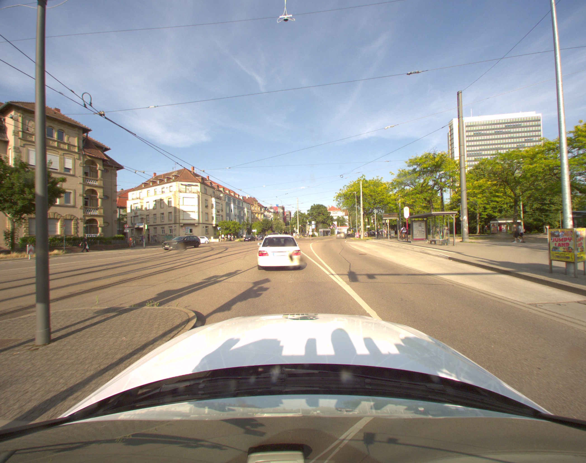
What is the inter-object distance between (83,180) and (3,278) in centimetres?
2732

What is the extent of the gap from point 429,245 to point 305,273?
13.4 m

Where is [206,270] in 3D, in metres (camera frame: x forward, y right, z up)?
(9.05, -3.73, -1.66)

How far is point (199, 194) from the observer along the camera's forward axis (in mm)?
53333

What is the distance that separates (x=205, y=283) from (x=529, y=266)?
10.7 meters

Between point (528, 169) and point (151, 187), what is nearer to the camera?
point (528, 169)

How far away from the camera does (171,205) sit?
169ft

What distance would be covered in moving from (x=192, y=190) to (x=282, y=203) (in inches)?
1260

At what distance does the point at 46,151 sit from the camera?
2.87 metres

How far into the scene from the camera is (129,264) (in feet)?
40.0

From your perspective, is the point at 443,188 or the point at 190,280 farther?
the point at 443,188

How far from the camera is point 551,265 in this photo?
292 inches

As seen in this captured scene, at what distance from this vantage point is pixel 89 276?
8492 millimetres

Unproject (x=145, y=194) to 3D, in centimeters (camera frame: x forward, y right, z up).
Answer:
(5713, -3941, 912)

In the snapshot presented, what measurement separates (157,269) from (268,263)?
5.76 metres

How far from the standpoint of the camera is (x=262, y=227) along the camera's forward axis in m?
79.8

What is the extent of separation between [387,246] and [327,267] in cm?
1214

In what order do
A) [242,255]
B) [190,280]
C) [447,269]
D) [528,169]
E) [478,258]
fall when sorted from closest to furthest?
[190,280] < [447,269] < [478,258] < [242,255] < [528,169]

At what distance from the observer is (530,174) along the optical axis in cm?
2130

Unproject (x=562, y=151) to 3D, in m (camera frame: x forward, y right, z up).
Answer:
(6.00, 7.26, 2.14)

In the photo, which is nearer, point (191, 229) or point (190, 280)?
point (190, 280)

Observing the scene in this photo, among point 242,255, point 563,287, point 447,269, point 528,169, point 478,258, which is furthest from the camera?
point 528,169

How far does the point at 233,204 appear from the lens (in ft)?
233
